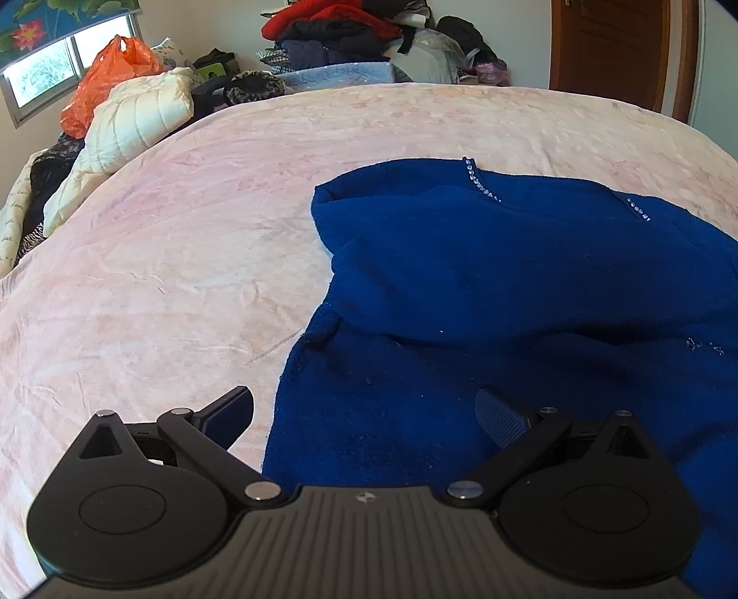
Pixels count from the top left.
Question: Given the pink bedspread at (161, 257) and the blue sweater at (485, 286), return the one closer to the camera.
Answer: The blue sweater

Question: How far off is the cream quilted jacket at (138, 120) from whoever took this picture?
Answer: Approx. 0.559 metres

Question: Find the depth of pixel (244, 67).
Answer: Approx. 2.106 metres

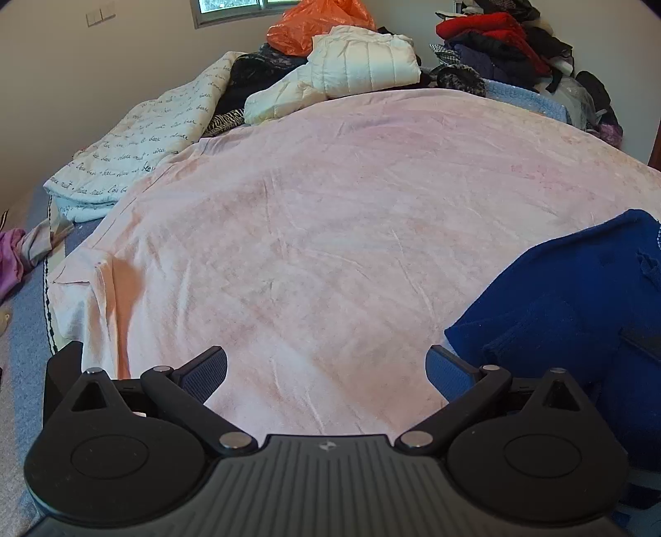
Question: Given the pink bed sheet at (330, 215) and the script-printed quilt at (144, 136), return the one closer to the camera.
Answer: The pink bed sheet

Question: How far off is pixel (88, 343) from whoever took this picture?
Answer: Approx. 0.231 metres

Question: Find the depth of the orange plastic bag at (313, 24).
Answer: Approx. 0.752 metres

